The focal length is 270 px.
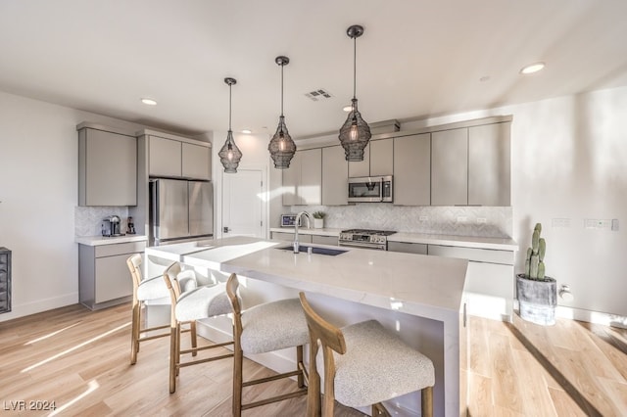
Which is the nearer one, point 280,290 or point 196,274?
point 280,290

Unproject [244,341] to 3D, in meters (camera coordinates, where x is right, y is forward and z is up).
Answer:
(-0.37, 1.46, -0.71)

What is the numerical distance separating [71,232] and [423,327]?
14.4 feet

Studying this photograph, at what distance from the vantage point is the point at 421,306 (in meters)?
1.13

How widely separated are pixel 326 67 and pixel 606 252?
11.7 feet

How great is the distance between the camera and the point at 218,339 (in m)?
2.53

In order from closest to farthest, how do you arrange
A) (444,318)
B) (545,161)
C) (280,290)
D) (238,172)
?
(444,318), (280,290), (545,161), (238,172)

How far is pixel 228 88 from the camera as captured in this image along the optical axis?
2965mm

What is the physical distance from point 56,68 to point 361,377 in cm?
353

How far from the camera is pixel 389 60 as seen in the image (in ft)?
7.72

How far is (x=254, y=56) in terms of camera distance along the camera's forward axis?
2.30 metres

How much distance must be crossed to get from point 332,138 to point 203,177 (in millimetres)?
2315

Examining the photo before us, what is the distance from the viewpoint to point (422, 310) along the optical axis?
1.13 metres

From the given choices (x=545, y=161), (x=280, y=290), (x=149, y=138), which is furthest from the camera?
(x=149, y=138)

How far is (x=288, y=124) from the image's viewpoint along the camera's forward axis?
4.27 metres

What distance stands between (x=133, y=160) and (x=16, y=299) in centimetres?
212

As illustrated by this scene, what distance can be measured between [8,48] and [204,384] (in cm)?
306

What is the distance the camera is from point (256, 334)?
146 centimetres

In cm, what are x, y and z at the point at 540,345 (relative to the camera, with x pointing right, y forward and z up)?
(211, 254, -127)

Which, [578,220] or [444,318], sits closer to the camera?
[444,318]

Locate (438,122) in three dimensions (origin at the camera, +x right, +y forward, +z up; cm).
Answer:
(178, 388, 122)

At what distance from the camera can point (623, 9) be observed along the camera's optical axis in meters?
1.73

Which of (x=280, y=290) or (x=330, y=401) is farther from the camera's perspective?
(x=280, y=290)
